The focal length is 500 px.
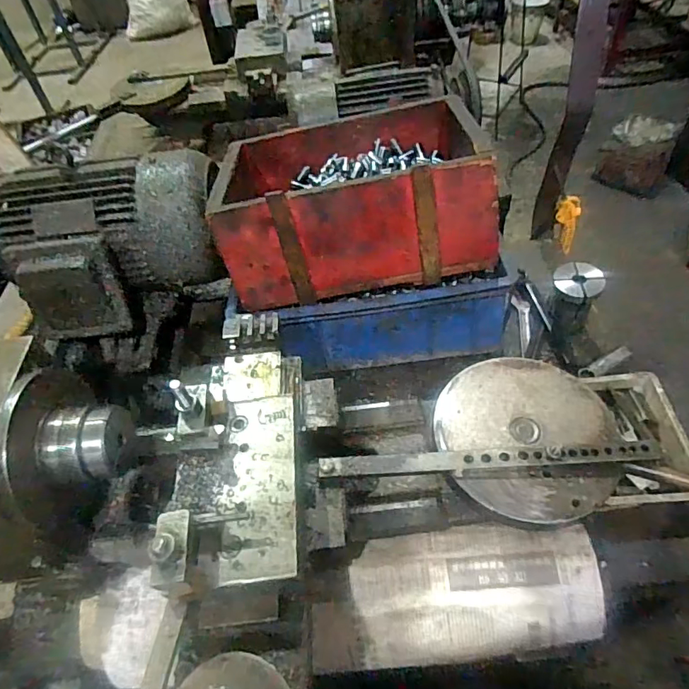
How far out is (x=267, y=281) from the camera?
0.661m

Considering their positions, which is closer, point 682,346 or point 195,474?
point 195,474

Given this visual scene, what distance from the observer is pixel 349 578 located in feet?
1.780

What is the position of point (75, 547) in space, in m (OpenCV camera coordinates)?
(-0.278, 0.209, 0.523)

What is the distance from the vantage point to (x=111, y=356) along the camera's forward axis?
724 mm

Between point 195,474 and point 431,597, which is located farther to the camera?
point 431,597

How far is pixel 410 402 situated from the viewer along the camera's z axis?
58.4 centimetres

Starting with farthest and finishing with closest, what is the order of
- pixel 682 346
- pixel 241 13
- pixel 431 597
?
pixel 241 13
pixel 682 346
pixel 431 597

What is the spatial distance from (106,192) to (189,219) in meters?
0.114

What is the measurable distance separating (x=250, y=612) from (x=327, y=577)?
131 millimetres

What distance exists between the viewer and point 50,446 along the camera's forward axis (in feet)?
1.462

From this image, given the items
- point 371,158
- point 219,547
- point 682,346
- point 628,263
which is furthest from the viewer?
point 628,263

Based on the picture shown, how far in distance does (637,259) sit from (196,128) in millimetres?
1757

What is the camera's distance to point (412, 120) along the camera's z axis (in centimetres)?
74.2

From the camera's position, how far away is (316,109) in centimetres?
87.2

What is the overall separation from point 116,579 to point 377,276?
0.478 m

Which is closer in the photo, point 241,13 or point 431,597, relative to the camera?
point 431,597

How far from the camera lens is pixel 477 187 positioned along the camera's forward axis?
57.5cm

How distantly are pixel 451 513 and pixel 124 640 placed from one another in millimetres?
388

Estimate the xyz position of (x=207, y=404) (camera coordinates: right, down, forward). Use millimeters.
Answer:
(-135, 60, 495)

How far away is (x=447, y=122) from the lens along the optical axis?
0.750 metres

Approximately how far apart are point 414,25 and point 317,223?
783mm

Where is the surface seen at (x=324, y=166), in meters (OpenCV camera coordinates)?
(-0.031, -0.274, 0.754)
